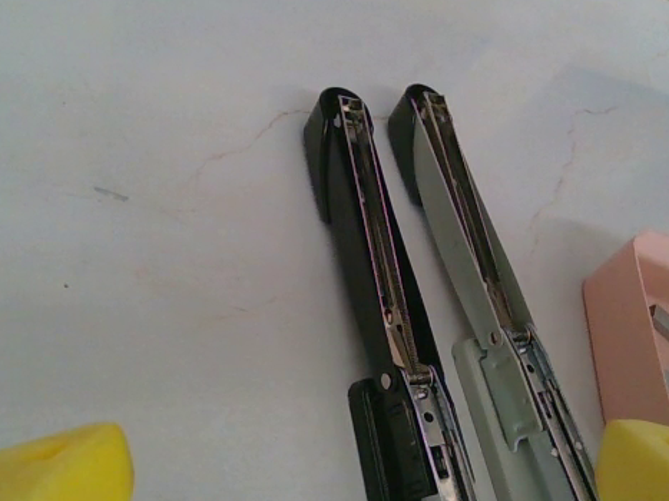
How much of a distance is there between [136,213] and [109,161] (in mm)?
27

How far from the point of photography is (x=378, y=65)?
1.105ft

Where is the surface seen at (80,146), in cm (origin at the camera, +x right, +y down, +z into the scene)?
(-10.2, -4.2, 23.0)

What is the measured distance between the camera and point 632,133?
43.0 cm

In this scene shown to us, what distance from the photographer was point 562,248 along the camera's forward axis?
0.325 meters

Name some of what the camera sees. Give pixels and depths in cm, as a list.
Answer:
- dark bar (368,258): 22.9 cm
- light bar (461,228): 25.9 cm
- pink tray (612,329): 28.0 cm

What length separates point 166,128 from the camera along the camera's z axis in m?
0.251

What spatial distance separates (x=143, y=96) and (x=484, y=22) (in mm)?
276

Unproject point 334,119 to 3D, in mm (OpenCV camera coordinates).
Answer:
(0, -60, 259)

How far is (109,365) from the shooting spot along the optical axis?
7.66 inches

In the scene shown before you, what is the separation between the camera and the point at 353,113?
26.4cm

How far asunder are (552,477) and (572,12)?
0.430 meters

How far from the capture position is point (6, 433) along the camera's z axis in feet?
0.569

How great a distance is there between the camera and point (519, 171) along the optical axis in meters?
0.344

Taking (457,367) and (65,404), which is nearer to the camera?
(65,404)

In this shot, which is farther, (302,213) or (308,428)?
(302,213)

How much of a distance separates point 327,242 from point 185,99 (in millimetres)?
94

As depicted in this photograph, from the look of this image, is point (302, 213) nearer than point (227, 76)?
Yes
